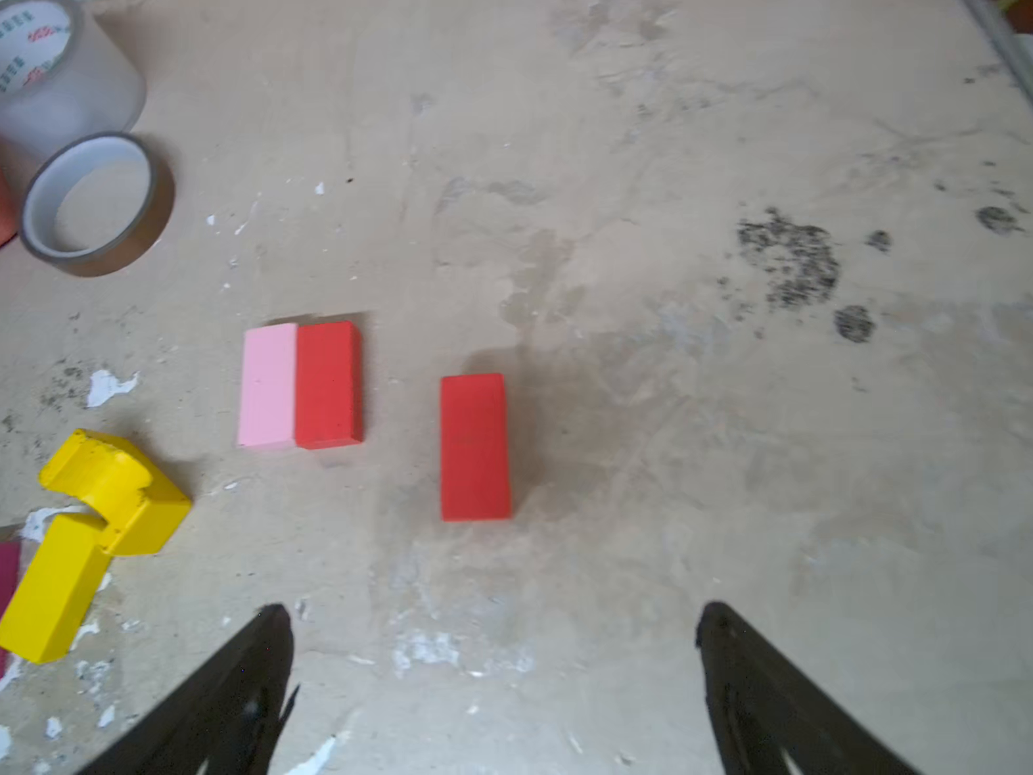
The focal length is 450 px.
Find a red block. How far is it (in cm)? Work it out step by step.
Location: (474, 395)
Endpoints: (441, 449), (507, 446)
Size in the image = √((507 − 441)² + (449 − 446)²) = 66 px
True size ≈ 2.9 cm
Distance = focal length × true size ÷ size in the image = 450 × 2.9 ÷ 66 = 19.8 cm
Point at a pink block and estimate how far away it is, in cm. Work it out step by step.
Location: (267, 395)
Endpoints: (266, 447), (269, 326)
Size in the image = √((269 − 266)² + (447 − 326)²) = 121 px
True size ≈ 6.1 cm
Distance = focal length × true size ÷ size in the image = 450 × 6.1 ÷ 121 = 22.7 cm
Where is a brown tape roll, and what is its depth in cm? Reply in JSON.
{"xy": [106, 148], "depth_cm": 29.4}
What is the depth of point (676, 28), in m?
0.288
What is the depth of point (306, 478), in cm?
22.9
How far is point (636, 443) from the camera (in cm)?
21.7
